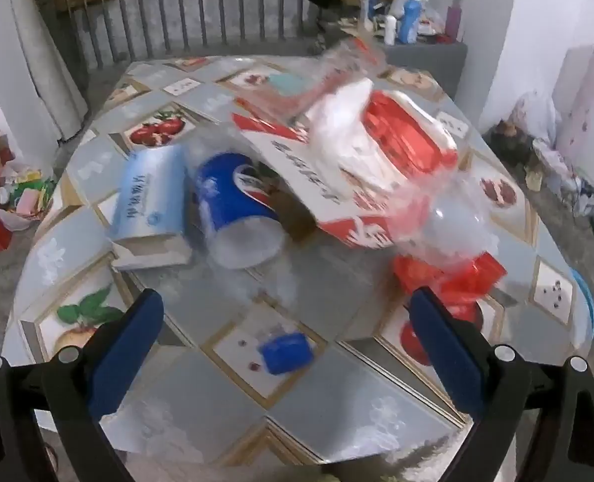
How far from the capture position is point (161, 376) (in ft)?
0.642

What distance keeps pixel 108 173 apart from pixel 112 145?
66 millimetres

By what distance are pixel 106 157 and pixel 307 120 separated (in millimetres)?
273

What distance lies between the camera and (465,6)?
0.970 m

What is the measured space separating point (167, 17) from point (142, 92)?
1.934 meters

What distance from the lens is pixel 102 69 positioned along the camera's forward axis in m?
1.764

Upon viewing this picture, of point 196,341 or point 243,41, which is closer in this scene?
point 196,341

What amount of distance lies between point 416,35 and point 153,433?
4.420ft

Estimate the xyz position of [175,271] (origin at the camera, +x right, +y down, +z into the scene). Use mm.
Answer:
(-105, 29, 252)

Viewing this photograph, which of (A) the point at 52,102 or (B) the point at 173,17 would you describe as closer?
(A) the point at 52,102

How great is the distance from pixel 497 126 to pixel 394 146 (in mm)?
1283

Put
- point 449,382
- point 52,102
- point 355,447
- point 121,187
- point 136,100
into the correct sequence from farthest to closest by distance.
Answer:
point 52,102, point 136,100, point 121,187, point 355,447, point 449,382

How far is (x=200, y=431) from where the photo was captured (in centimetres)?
17.5

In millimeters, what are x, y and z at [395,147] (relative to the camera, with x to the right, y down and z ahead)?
(100, -92, 287)

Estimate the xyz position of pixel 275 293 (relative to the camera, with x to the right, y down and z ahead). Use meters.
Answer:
(-0.017, 0.043, 0.245)

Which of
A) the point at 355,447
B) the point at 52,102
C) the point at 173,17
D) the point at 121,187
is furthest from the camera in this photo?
the point at 173,17

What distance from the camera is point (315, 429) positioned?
0.181 metres

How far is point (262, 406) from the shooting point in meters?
0.190

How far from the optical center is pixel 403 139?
0.278 metres

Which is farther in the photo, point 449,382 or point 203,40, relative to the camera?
point 203,40

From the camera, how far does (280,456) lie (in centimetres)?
16.8

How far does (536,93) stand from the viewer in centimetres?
106.2

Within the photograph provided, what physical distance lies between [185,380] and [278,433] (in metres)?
0.076
